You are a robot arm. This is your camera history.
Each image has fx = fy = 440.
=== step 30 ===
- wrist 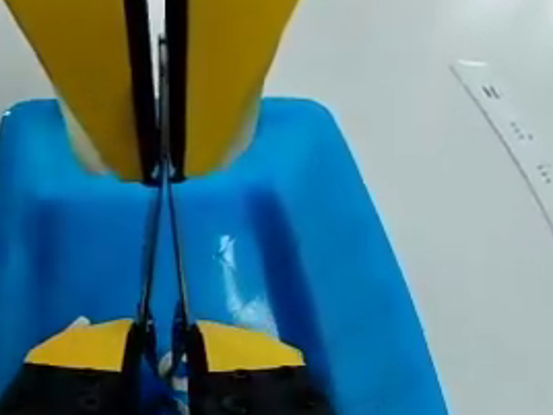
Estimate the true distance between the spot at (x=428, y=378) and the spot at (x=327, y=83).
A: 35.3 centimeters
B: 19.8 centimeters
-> B
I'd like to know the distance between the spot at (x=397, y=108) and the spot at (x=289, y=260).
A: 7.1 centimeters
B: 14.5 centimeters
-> B
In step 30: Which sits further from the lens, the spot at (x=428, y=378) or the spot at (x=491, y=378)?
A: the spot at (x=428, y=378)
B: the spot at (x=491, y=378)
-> B
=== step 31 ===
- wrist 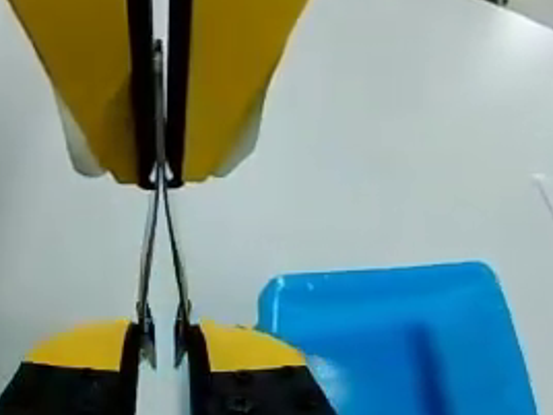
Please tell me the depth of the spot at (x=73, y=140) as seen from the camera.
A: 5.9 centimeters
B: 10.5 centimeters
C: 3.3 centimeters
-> A
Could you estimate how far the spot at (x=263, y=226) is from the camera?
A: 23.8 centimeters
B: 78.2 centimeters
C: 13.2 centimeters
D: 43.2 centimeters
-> A
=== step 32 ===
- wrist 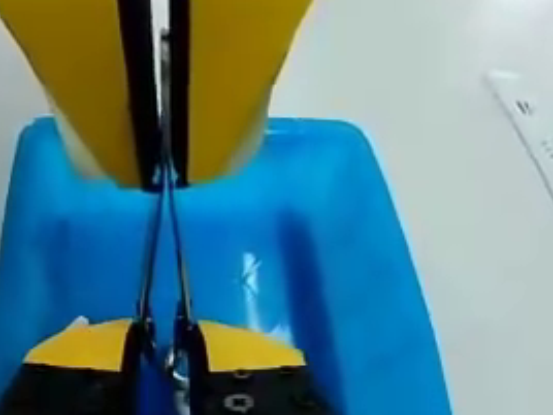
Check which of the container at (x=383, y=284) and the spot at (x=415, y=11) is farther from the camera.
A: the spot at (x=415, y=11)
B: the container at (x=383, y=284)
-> A
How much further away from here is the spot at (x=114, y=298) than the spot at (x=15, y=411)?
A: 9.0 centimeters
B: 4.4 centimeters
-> A
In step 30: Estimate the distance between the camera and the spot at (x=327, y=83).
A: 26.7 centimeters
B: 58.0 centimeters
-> A
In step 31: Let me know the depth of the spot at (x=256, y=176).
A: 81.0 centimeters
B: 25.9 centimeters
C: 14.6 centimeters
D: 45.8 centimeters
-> B
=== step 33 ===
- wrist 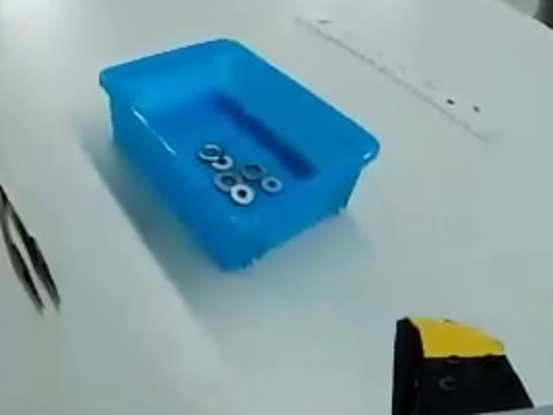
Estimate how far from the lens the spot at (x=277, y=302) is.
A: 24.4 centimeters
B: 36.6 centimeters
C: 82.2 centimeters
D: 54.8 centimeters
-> A
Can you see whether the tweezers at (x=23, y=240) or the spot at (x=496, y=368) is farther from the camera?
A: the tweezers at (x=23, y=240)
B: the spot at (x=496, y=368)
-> A
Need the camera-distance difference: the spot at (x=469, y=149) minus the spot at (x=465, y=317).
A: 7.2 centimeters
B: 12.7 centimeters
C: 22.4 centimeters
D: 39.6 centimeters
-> B
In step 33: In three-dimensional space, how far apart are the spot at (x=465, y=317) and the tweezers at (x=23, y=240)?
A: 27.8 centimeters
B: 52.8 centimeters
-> A
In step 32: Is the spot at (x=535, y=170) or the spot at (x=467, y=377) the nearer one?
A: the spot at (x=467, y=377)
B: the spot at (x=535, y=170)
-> A
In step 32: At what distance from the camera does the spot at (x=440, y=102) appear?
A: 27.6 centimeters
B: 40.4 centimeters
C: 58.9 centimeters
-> A
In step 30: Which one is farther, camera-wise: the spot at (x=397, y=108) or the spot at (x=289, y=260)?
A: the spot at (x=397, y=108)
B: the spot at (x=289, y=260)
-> A
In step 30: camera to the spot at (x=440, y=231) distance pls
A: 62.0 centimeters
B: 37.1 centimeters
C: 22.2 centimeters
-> C
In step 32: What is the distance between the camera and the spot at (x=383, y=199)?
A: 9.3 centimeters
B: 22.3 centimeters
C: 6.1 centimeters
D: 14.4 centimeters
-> D
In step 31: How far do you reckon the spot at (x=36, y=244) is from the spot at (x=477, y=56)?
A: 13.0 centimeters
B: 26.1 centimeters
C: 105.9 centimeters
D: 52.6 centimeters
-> D
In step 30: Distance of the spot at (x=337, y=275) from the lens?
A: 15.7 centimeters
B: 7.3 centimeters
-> A
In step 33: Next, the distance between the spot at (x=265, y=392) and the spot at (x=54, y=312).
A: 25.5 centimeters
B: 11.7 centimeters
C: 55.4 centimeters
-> B
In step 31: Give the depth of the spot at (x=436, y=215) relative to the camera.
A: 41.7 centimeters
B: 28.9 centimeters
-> B
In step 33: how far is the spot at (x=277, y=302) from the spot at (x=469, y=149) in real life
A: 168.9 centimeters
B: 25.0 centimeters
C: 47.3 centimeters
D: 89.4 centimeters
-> B
